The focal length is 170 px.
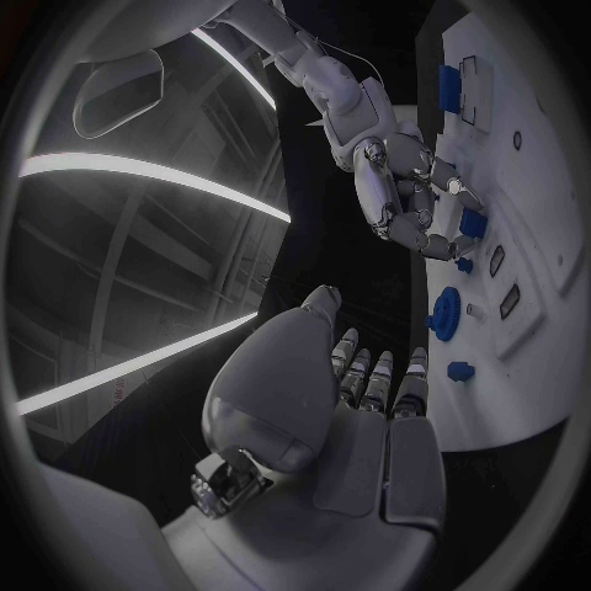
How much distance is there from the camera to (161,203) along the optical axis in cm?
148.9

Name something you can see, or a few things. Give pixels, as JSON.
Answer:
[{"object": "board", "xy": [542, 371]}]

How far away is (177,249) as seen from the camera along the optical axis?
161.6 cm

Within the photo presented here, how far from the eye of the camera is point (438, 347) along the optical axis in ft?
0.504
